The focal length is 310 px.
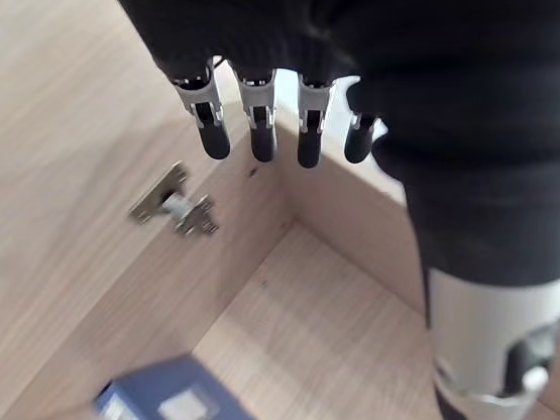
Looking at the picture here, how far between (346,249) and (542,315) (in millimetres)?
417

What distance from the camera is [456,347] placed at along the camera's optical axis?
2.98 inches

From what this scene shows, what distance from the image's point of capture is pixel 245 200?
1.253 ft

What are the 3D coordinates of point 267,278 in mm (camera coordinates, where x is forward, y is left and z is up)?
(530, 21, -116)

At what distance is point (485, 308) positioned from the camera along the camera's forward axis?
6.8cm

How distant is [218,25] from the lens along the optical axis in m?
0.07

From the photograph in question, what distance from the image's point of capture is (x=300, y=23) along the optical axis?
0.07 meters

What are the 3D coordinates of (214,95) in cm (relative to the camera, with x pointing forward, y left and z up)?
(13.3, 2.7, 4.7)

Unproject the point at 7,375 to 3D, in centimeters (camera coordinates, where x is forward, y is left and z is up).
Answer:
(22.9, 20.6, -12.5)

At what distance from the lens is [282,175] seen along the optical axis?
16.33 inches

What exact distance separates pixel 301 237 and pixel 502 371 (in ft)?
1.54

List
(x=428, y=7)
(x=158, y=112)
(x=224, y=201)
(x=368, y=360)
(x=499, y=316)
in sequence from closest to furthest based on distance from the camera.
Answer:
(x=428, y=7) < (x=499, y=316) < (x=158, y=112) < (x=224, y=201) < (x=368, y=360)

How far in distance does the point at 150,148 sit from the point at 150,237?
0.08 m

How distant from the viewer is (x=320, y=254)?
0.53 m

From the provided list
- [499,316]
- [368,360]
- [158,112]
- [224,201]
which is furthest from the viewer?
[368,360]

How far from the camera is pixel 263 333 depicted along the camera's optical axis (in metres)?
0.51

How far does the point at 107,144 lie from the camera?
0.716 ft

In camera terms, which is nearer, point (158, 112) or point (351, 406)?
point (158, 112)

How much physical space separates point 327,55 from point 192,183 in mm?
224

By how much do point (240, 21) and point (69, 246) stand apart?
0.22 meters

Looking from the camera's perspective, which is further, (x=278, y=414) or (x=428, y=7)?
(x=278, y=414)

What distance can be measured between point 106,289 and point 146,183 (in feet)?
0.33
